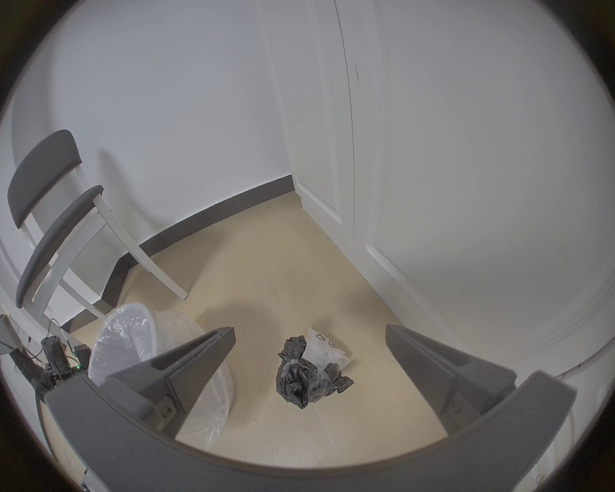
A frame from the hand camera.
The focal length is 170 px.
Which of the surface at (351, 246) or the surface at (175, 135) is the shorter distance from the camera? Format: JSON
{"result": "surface at (351, 246)"}

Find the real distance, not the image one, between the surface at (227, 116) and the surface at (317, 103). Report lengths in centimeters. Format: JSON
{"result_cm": 52.3}

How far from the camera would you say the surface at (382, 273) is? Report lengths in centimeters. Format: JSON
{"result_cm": 31.3}

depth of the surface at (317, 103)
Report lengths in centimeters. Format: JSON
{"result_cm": 25.6}

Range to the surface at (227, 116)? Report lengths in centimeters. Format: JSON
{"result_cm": 53.6}

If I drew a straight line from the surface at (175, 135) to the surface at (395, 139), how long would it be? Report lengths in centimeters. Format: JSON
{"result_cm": 79.6}

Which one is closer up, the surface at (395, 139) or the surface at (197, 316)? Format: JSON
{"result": "surface at (395, 139)"}

